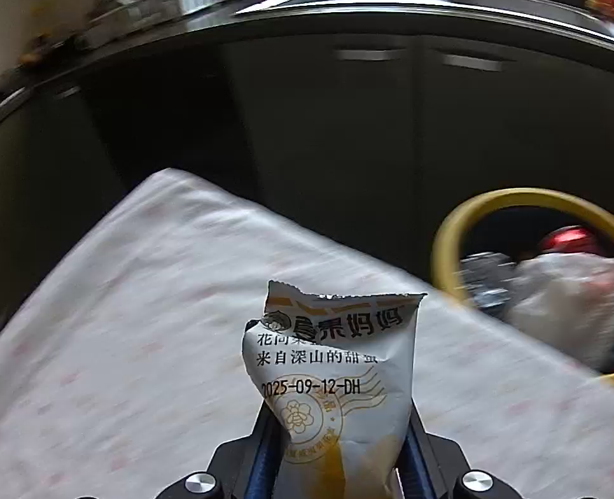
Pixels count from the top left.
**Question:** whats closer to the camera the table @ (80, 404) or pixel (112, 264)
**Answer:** table @ (80, 404)

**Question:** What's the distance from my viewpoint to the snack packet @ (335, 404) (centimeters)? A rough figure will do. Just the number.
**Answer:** 9

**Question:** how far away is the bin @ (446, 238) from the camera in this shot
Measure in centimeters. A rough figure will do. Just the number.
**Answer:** 33

